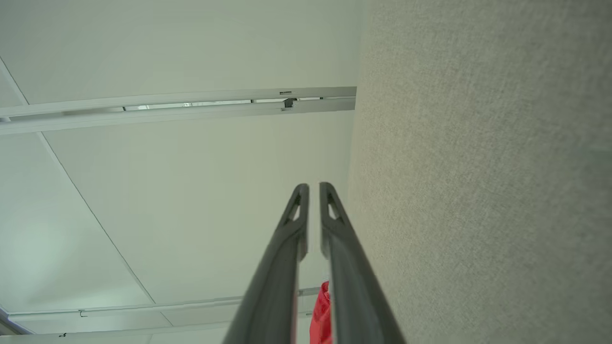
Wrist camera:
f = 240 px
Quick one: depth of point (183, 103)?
65.9 cm
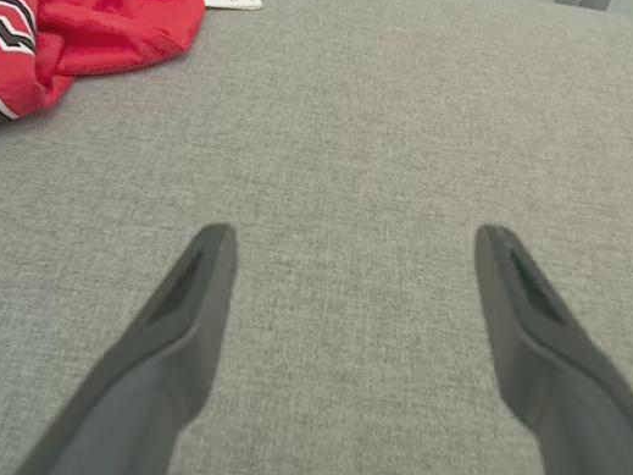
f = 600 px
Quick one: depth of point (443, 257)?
19.7 cm
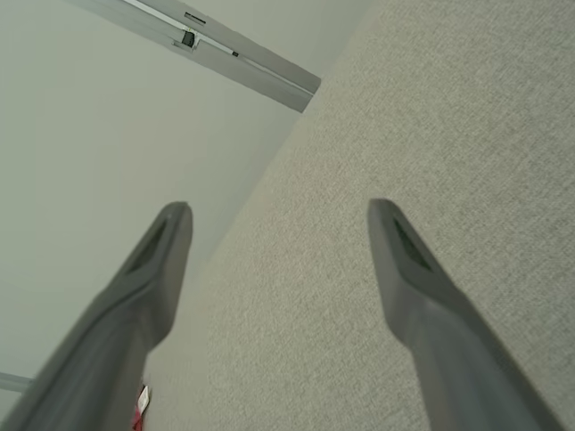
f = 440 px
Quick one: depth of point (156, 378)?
55.4 cm
